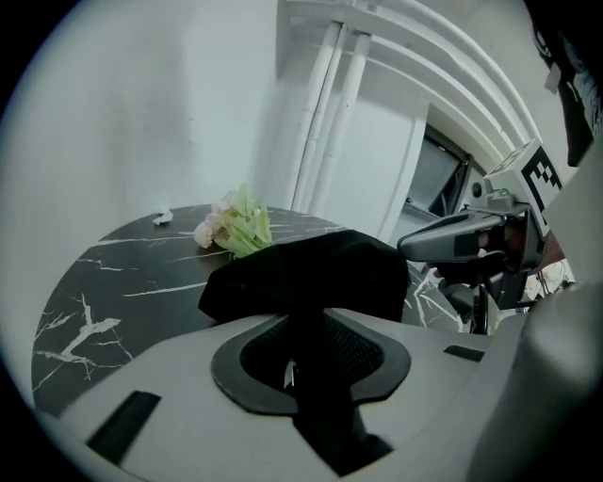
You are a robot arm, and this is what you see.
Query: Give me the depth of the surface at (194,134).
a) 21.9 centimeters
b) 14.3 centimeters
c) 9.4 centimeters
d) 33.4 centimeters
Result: d) 33.4 centimeters
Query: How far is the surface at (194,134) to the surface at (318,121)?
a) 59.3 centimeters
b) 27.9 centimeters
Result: a) 59.3 centimeters
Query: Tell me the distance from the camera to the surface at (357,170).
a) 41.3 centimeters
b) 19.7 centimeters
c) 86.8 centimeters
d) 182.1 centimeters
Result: c) 86.8 centimeters
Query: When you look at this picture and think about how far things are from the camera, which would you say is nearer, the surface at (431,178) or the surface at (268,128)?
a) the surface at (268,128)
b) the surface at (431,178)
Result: a) the surface at (268,128)
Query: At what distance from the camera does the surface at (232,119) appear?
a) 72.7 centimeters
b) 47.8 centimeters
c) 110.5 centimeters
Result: b) 47.8 centimeters
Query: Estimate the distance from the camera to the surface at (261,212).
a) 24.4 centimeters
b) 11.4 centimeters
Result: a) 24.4 centimeters
